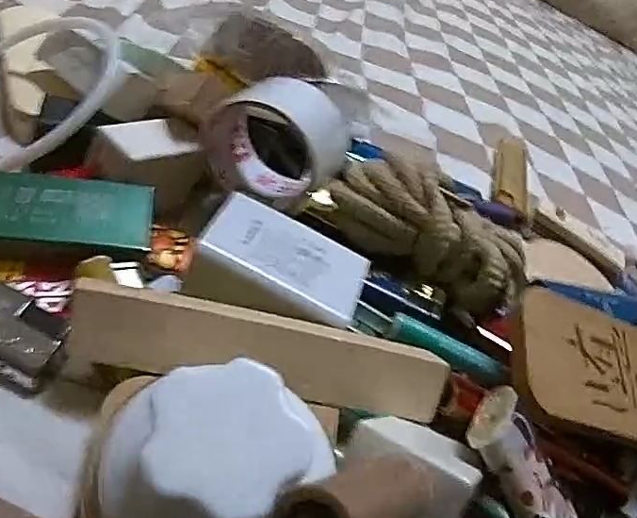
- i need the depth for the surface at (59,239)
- 6.0 inches
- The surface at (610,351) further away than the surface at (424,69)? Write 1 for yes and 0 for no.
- 0
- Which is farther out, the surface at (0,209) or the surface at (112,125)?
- the surface at (112,125)
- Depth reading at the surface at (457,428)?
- 5.9 inches
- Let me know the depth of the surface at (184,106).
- 7.9 inches
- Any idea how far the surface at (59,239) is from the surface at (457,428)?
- 4.8 inches
